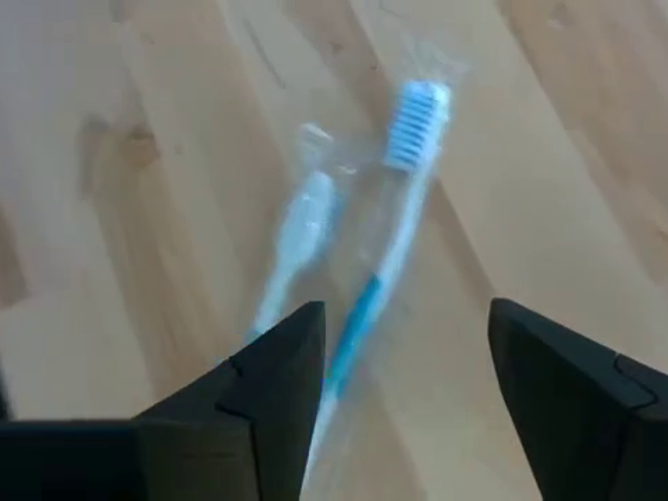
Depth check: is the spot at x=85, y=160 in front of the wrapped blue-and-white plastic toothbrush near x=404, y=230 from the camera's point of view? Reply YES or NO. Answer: NO
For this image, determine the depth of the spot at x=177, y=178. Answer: 6.4 inches
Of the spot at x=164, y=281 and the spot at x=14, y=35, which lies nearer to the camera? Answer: The spot at x=164, y=281
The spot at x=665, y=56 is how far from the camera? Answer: 4.9 inches
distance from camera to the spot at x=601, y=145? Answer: 5.0 inches
